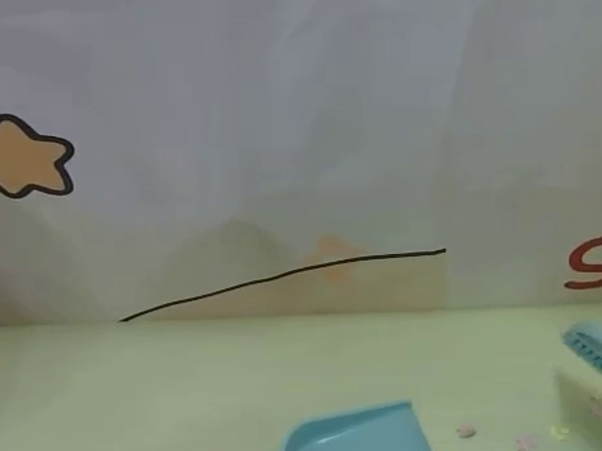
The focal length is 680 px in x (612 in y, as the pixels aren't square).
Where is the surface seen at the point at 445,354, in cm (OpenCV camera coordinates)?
(13.7, 13.5, 62.6)

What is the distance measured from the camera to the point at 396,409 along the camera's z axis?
579 mm

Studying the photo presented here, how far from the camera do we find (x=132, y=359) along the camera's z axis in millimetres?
666

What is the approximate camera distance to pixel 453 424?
564 millimetres

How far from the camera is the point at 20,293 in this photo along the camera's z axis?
0.670m

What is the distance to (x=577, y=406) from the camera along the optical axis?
0.564 m

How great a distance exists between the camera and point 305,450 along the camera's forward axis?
53.1 cm

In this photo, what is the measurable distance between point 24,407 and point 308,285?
301 mm

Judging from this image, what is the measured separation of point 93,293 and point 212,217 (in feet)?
0.545

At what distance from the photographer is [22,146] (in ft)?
1.732

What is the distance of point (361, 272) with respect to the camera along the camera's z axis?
636 millimetres

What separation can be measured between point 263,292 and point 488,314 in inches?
8.75

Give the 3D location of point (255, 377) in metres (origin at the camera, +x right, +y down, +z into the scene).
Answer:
(-0.043, 0.161, 0.632)

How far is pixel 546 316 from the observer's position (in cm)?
64.7

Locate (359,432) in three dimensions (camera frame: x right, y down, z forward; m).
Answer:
(0.049, 0.191, 0.547)
